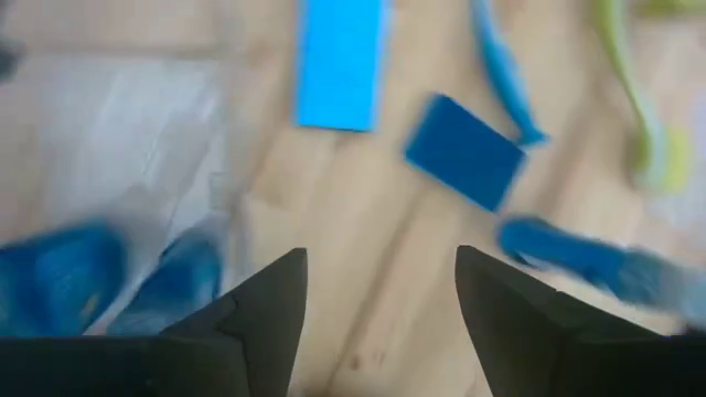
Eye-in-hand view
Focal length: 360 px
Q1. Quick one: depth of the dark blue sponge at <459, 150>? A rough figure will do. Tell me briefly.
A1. Measured from the camera, the dark blue sponge at <459, 150> is 12 inches away.

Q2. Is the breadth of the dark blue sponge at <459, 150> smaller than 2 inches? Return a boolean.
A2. false

